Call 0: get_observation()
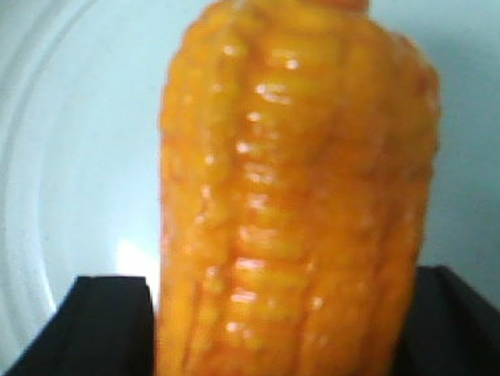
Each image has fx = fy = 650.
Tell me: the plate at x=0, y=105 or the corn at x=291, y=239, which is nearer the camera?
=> the corn
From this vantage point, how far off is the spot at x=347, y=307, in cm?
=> roughly 8.6 cm
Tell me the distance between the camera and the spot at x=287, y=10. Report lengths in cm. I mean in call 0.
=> roughly 8.5 cm
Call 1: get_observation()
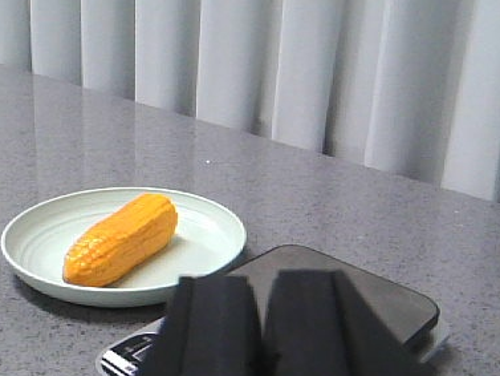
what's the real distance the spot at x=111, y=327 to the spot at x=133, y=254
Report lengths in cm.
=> roughly 7.4 cm
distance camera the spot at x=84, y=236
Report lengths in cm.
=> roughly 51.2 cm
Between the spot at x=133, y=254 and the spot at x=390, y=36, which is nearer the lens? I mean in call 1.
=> the spot at x=133, y=254
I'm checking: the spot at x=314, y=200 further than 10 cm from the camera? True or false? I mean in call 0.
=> false
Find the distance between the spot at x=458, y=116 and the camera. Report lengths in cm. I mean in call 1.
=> roughly 77.3 cm
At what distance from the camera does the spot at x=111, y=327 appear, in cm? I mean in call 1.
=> roughly 47.1 cm
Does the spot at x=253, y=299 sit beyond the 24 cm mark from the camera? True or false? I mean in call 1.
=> false
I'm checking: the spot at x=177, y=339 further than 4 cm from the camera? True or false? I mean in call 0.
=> true
